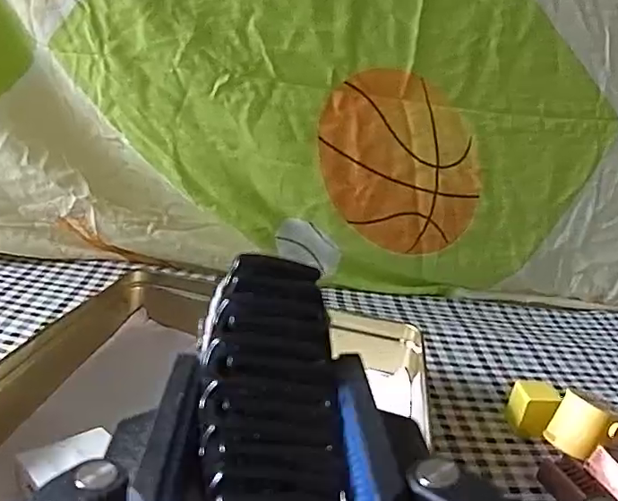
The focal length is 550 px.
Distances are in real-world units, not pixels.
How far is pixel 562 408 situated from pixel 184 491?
0.274 metres

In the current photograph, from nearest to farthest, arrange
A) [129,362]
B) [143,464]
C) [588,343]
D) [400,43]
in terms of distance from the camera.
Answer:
[143,464] → [129,362] → [400,43] → [588,343]

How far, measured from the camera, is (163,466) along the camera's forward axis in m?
0.080

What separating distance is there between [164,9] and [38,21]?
0.112m

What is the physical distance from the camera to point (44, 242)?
1.500 feet

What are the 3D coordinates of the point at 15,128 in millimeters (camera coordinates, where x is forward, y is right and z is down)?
(419, -254, -106)

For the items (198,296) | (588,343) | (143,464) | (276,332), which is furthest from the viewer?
(588,343)

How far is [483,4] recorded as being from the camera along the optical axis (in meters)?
0.420

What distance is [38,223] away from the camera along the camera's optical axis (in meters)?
0.450

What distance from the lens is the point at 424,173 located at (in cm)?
46.0

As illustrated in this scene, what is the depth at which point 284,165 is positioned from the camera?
1.457ft

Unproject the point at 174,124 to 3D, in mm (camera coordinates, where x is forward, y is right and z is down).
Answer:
(430, -110, -103)

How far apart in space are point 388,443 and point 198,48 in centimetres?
38.3

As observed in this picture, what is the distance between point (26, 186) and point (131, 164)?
10.0 centimetres

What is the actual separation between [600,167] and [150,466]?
522mm

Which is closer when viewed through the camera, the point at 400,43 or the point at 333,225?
the point at 400,43

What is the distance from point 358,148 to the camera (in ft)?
1.460

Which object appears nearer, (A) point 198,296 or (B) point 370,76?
(A) point 198,296

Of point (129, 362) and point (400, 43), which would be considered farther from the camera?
point (400, 43)

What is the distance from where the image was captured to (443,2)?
1.361 ft

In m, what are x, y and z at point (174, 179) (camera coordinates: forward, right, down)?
(0.454, -0.115, -0.061)

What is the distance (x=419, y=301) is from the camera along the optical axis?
518mm

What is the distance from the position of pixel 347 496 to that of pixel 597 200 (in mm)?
501
